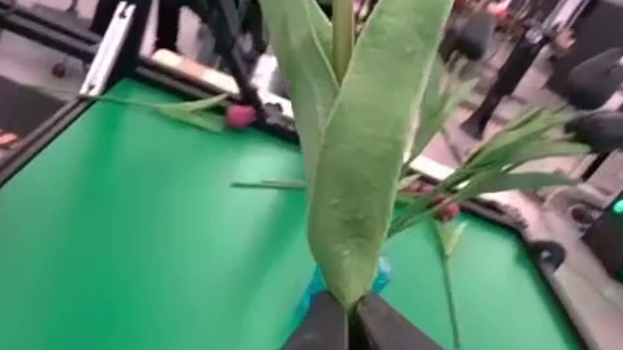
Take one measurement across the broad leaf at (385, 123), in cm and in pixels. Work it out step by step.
Actual size ~ 1.6 cm
Endpoints: (336, 109), (412, 131)
Size in pixels = sqrt((412 - 336)**2 + (131 - 109)**2) = 79 px
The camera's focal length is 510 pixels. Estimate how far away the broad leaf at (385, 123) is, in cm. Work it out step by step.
Distance = focal length * actual size / size in pixels = 510 * 1.6 / 79 = 10.3 cm
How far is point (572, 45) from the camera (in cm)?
528.6
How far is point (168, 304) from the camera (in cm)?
45.2
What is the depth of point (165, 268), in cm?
48.6
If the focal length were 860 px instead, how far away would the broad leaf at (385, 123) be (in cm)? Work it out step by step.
Distance = focal length * actual size / size in pixels = 860 * 1.6 / 79 = 17.4 cm
